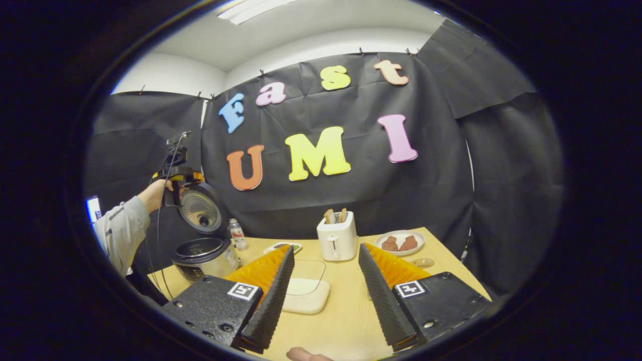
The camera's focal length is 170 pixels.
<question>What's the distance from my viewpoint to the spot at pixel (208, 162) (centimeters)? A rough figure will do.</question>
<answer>Around 93 centimeters.</answer>
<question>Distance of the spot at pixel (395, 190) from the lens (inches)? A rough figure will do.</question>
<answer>Around 31 inches.</answer>
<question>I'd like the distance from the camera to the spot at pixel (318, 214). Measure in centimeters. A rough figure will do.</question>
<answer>Around 87 centimeters.</answer>
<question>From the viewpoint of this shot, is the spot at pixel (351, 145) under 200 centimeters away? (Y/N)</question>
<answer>Y.</answer>
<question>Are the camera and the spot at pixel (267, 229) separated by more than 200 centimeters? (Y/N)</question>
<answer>N.</answer>
